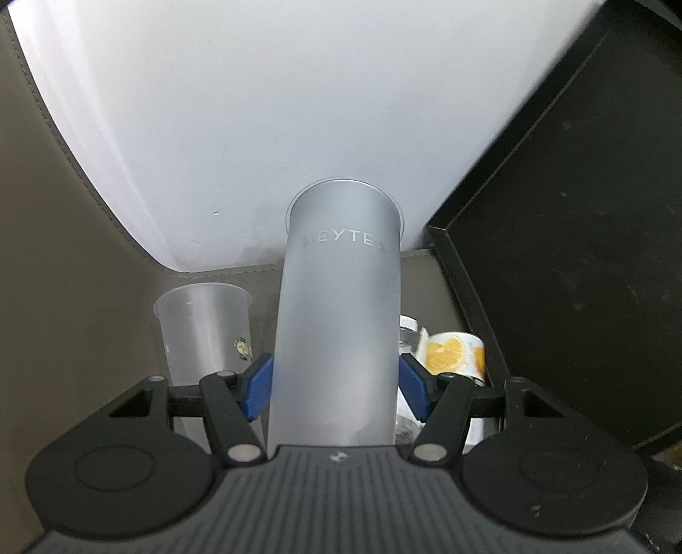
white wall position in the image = (255, 106)
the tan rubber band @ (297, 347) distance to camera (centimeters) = no tan rubber band in this image
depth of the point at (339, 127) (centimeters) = 24.9
